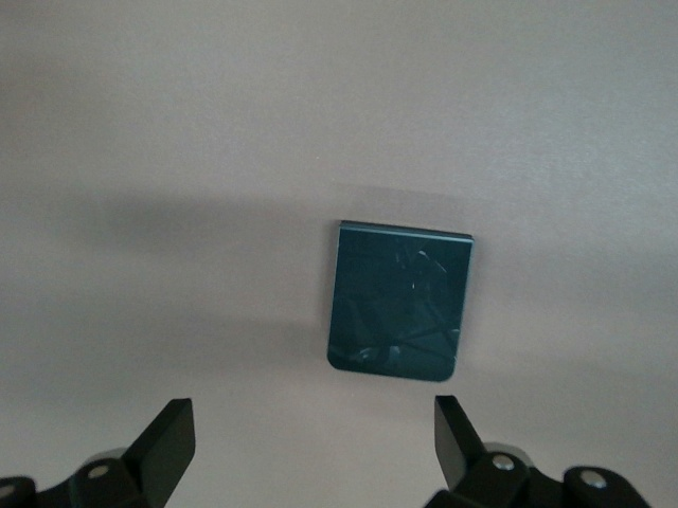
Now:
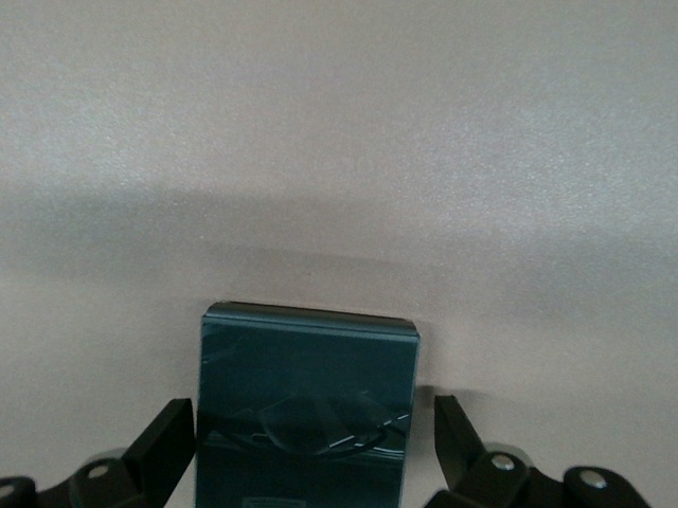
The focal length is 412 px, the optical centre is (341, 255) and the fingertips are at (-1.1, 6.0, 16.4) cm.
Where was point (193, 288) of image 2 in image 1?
[325, 212]
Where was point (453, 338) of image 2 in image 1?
[495, 245]
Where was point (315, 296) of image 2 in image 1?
[404, 218]
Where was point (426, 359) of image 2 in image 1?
[476, 259]
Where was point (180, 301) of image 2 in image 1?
[316, 221]
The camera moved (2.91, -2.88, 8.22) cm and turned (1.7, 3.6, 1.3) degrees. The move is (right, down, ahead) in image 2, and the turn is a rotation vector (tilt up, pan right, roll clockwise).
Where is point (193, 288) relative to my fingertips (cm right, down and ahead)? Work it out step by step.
Same point in image 1: (325, 212)
Lens distortion: small
Corrected for the turn = (325, 212) rotated by (-1.7, -3.6, -1.3) degrees = (298, 225)
Shift in x = 298 - 193 = 105 px
Pixels from centre = 298 - 341 = -43 px
Depth = (focal length * move right - pixels from centre * move ahead) / shift = (412 * 2.91 - (-43) * 8.22) / 105 = (1198.92 - (-353.46)) / 105 = 1552.38 / 105 = 14.8 cm
Right of the camera = (x - centre x) * depth / focal length = (193 - 341) * 14.8 / 412 = -5.3 cm
Down from the camera = (y - centre y) * depth / focal length = (288 - 255) * 14.8 / 412 = 1.2 cm
Offset = (right, down, depth) - fingertips = (-5.3, 1.2, 14.8) - (-1.1, 6.0, 16.4) = (-4.2, -4.8, -1.6) cm
Is that point where the fingertips would close? no
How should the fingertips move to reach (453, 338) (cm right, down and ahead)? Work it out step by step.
Same point in image 1: (495, 245)
Lens distortion: small
Corrected for the turn = (495, 245) rotated by (-1.7, -3.6, -1.3) degrees = (466, 254)
Shift in y = 254 - 338 = -84 px
Pixels from centre = 254 - 255 = -1 px
Depth = (focal length * move down - pixels from centre * move ahead) / shift = (412 * (-2.88) - (-1) * 8.22) / (-84) = (-1186.56 - (-8.22)) / (-84) = -1178.34 / (-84) = 14.0 cm
Right of the camera = (x - centre x) * depth / focal length = (453 - 341) * 14.0 / 412 = 3.8 cm
Down from the camera = (y - centre y) * depth / focal length = (338 - 255) * 14.0 / 412 = 2.8 cm
Offset = (right, down, depth) - fingertips = (3.8, 2.8, 14.0) - (-1.1, 6.0, 16.4) = (4.9, -3.2, -2.4) cm
Is that point where the fingertips would close? no
